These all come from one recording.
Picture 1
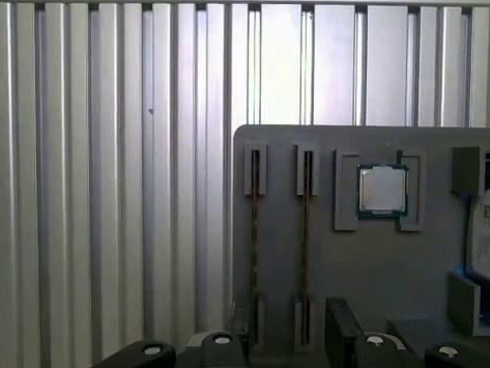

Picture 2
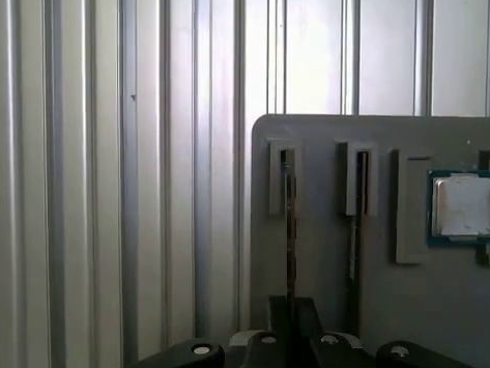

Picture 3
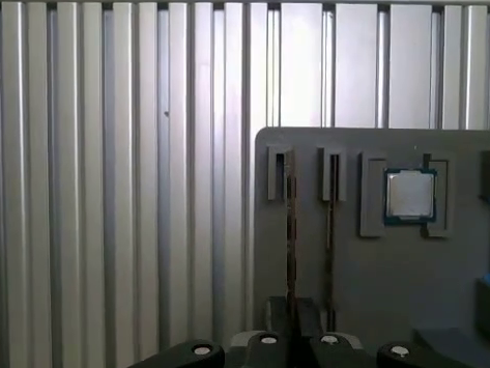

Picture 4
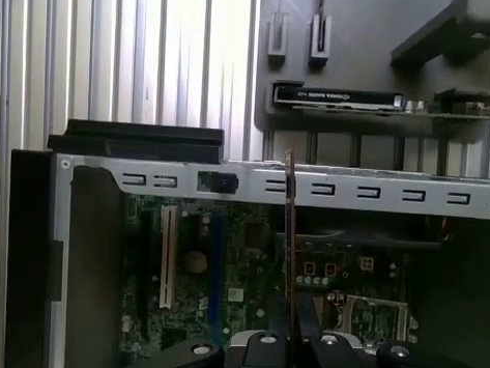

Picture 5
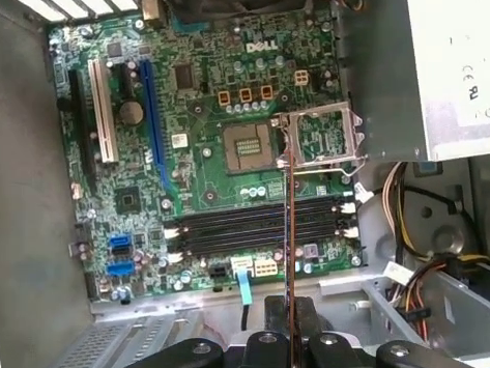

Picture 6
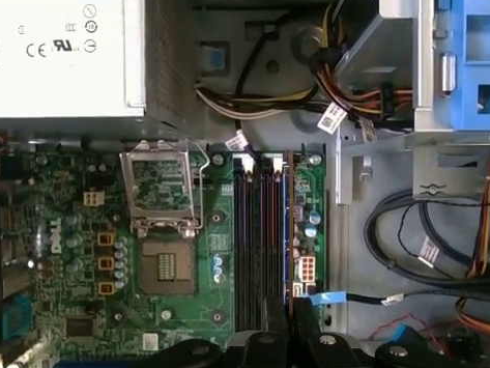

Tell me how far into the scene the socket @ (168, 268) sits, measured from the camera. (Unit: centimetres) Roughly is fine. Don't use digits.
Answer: thirty-one centimetres
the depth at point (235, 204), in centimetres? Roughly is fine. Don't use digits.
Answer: thirty centimetres
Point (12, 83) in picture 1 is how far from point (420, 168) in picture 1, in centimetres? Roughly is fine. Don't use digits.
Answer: thirty-one centimetres
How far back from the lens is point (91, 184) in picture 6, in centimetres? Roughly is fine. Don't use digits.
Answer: thirty-one centimetres
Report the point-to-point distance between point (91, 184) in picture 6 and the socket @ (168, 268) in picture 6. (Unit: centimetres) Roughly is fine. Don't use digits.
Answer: eight centimetres
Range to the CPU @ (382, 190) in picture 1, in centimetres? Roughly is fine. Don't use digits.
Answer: twenty-eight centimetres
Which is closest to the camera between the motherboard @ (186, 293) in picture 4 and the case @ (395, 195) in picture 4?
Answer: the case
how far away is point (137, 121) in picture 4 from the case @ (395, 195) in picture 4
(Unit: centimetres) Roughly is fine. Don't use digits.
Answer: twenty-five centimetres
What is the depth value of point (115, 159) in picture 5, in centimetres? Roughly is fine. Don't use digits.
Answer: thirty-five centimetres
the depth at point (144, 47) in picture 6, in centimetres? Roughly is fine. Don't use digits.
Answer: sixteen centimetres
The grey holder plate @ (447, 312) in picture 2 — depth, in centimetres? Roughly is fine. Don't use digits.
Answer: twenty-one centimetres
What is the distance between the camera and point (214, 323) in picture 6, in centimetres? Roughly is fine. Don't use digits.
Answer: thirty-one centimetres
